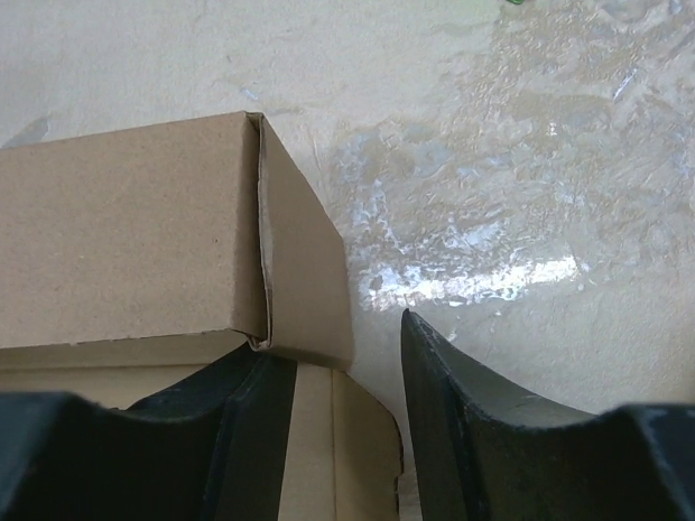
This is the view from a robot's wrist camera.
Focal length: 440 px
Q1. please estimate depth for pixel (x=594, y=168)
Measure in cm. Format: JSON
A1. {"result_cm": 17.2}

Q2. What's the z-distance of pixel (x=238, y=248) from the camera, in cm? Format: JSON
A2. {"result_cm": 8.9}

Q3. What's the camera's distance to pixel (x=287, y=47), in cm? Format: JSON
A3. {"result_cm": 20.6}

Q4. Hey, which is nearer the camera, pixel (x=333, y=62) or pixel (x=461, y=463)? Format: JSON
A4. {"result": "pixel (x=461, y=463)"}

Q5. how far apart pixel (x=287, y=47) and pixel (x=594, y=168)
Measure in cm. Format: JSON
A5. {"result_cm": 14.4}

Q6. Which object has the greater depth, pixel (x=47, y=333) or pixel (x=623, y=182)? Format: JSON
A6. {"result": "pixel (x=623, y=182)"}

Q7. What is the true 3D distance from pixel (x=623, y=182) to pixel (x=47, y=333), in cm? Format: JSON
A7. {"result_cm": 19.2}

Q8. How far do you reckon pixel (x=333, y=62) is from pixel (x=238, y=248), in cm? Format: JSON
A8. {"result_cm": 14.2}

